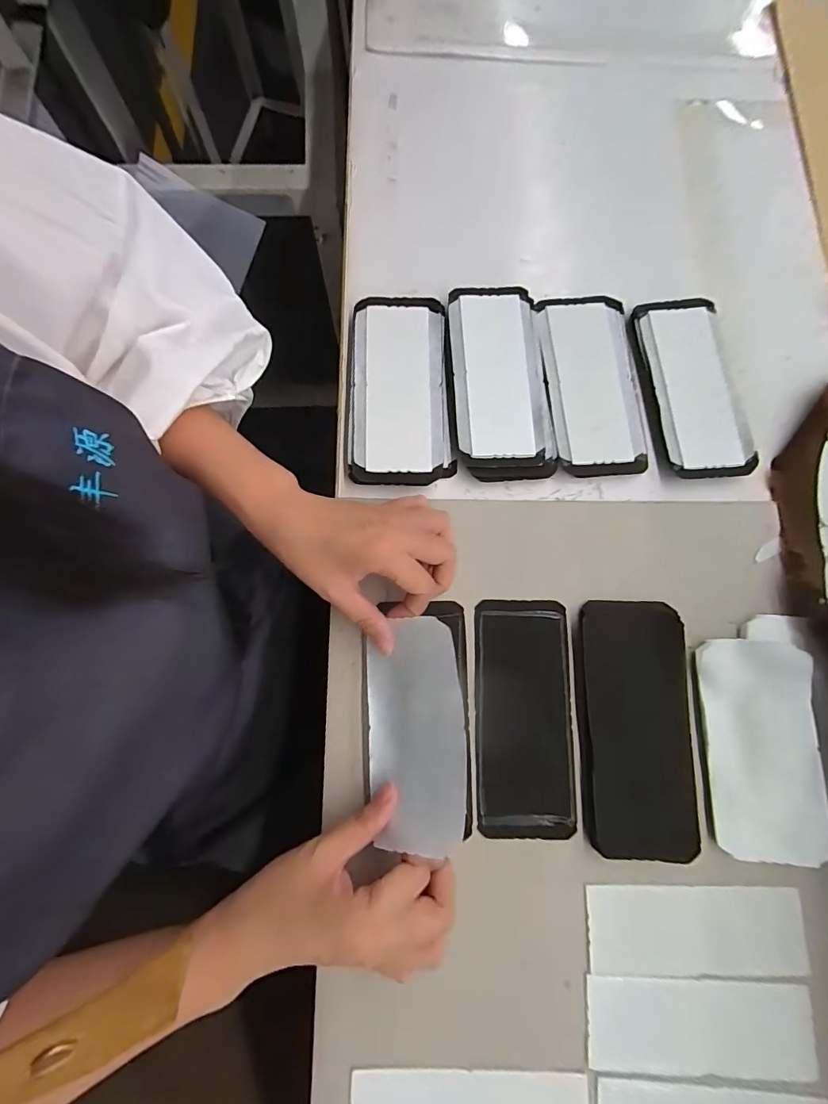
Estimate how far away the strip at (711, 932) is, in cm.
30.3
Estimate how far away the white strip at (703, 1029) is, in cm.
29.0
